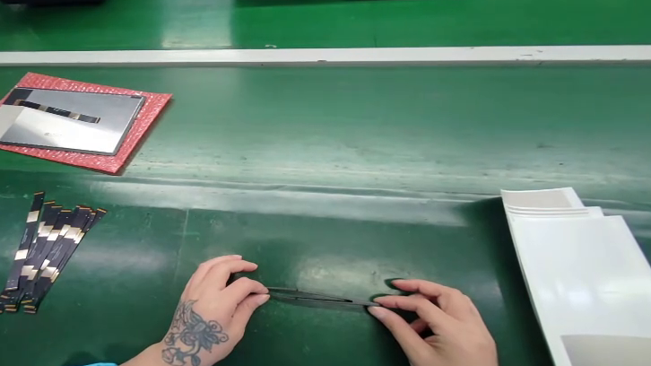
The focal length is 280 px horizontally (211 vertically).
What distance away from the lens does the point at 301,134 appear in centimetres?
41.1

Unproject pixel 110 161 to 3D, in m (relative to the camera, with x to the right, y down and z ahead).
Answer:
(-0.286, -0.045, 0.317)

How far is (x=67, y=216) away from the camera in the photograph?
0.26 metres

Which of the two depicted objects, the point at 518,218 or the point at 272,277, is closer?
the point at 272,277

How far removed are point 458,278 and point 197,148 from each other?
363 mm

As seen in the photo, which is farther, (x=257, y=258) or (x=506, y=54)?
(x=506, y=54)

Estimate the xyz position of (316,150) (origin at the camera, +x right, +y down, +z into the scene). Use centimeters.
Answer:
(-1.4, -5.7, 40.0)

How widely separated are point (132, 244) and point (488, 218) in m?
0.40

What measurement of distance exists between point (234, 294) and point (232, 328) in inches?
1.51

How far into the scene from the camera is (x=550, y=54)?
560 millimetres

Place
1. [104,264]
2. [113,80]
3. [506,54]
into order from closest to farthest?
[104,264] < [113,80] < [506,54]

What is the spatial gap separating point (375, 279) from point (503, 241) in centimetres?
14.5

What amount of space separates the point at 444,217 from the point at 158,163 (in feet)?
1.18

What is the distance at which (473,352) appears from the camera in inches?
9.71

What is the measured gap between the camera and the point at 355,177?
1.272ft

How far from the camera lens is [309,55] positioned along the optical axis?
1.607ft

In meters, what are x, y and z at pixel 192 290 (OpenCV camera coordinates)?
(-0.118, 0.133, 0.225)

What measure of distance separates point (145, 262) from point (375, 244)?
0.851ft

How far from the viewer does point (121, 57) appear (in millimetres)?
430

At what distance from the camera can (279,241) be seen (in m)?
0.31

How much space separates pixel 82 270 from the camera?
0.780 ft

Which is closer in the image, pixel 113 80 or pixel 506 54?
pixel 113 80

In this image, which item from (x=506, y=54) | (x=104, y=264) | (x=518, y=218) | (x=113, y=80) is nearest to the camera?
(x=104, y=264)
